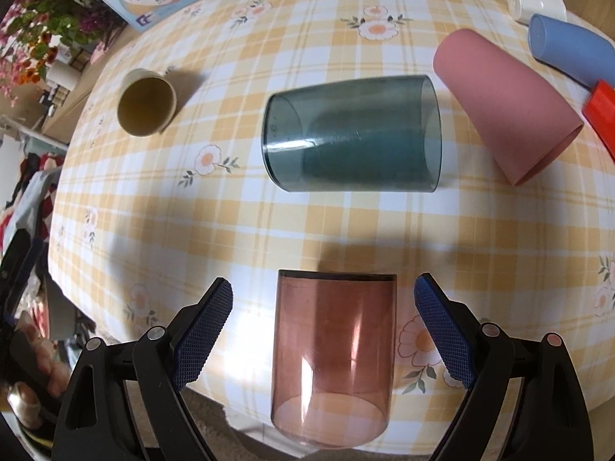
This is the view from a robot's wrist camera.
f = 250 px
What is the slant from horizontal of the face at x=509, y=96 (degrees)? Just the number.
42
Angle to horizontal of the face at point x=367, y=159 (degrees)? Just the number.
57
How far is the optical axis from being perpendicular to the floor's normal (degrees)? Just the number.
72
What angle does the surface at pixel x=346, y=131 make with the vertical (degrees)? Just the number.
66
